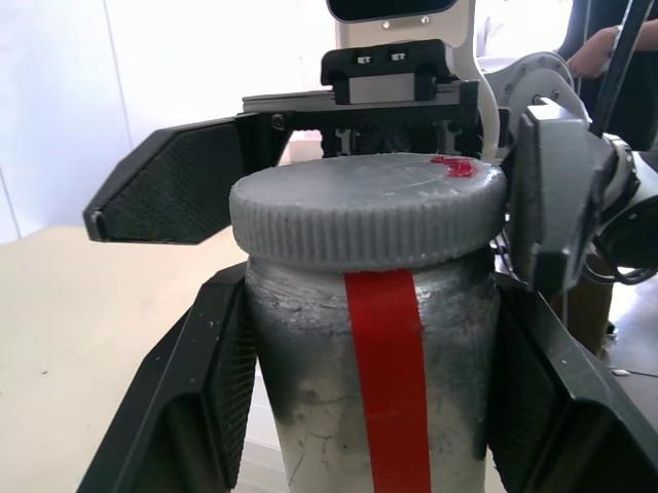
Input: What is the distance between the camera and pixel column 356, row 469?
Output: About 2.8 inches.
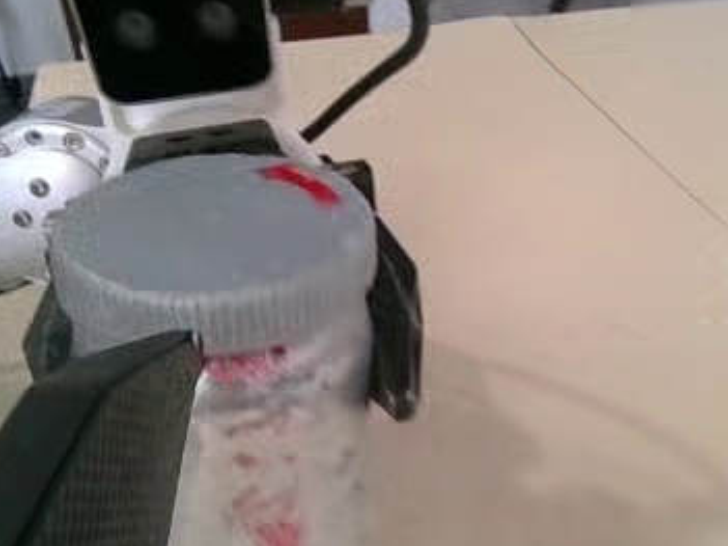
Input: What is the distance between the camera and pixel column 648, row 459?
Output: About 12.0 inches.
